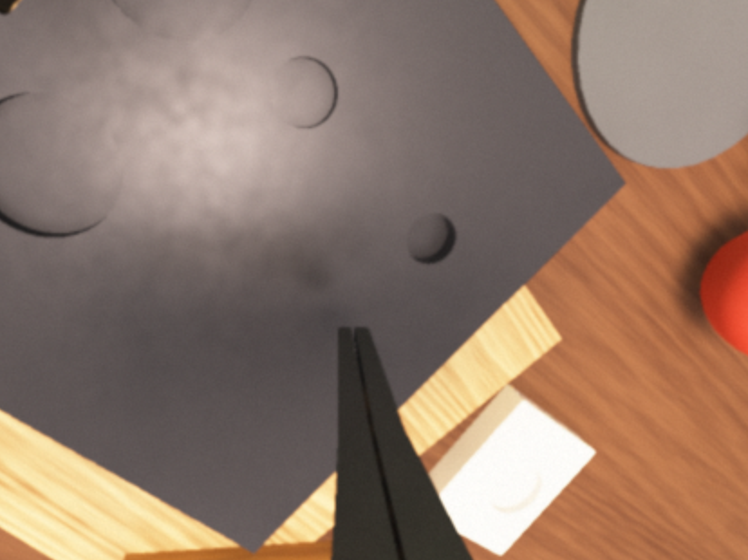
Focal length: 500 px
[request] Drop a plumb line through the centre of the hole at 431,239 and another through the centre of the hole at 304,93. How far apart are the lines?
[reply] 6.6 cm
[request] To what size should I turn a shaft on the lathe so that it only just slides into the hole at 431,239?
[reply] 1.9 cm
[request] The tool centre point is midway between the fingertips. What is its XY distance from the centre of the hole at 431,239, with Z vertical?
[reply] 4.0 cm
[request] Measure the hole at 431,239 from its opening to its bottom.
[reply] 0.8 cm
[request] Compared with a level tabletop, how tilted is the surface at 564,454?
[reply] 0°
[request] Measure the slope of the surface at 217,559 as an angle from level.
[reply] 89°
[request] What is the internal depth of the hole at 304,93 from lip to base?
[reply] 0.6 cm
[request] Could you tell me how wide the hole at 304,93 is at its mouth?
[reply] 2.1 cm
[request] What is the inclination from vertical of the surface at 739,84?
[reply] 90°
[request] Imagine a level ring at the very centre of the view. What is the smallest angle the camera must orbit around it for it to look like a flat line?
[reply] 64°
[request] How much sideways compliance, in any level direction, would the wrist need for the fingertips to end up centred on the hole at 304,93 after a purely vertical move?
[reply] 7.1 cm
